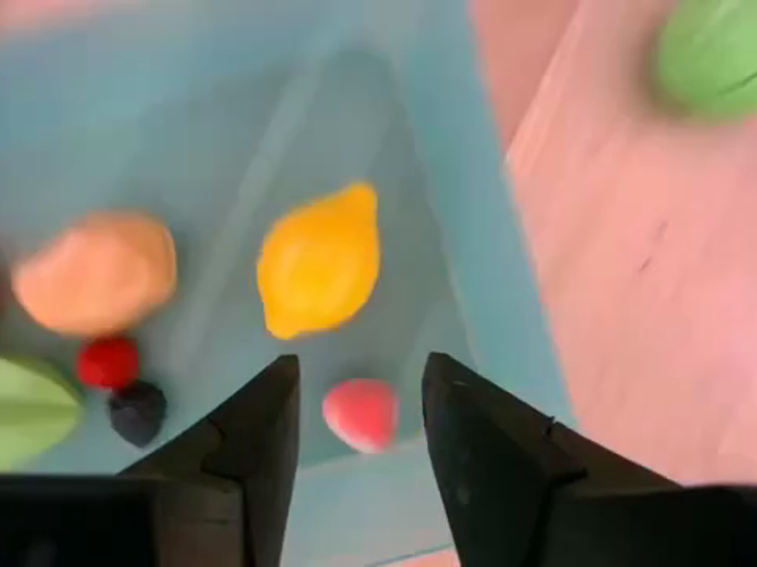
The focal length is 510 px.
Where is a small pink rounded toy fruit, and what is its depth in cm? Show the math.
Pixel: (361, 400)
Opposite edges: (360, 378), (360, 451)
Apparent size = 451 − 378 = 73 px
Real size ≈ 2.9 cm
Depth = focal length × real size / apparent size = 510 × 2.9 / 73 = 20.3 cm
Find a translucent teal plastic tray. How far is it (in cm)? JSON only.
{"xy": [199, 111], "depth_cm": 20.8}
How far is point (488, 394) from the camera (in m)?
0.084
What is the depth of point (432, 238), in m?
0.212
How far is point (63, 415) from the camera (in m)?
0.197
